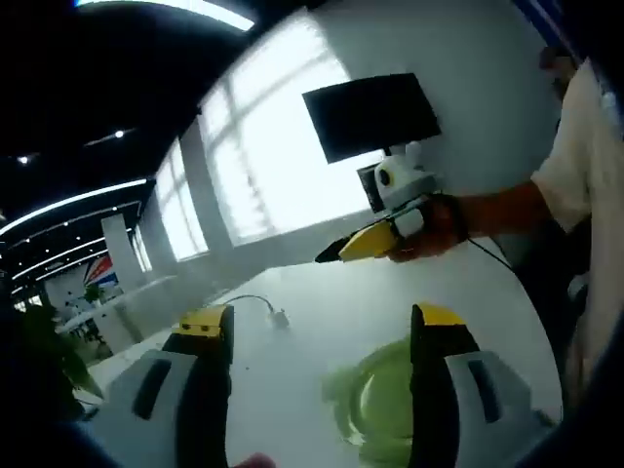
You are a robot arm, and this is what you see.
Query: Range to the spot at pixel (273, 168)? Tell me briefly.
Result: The depth of the spot at pixel (273, 168) is 1.63 meters.
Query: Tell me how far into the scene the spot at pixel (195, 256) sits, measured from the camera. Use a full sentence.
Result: The camera's distance to the spot at pixel (195, 256) comes out to 2.66 meters.
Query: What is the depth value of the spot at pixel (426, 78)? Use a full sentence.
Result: The z-distance from the camera to the spot at pixel (426, 78) is 0.85 meters.
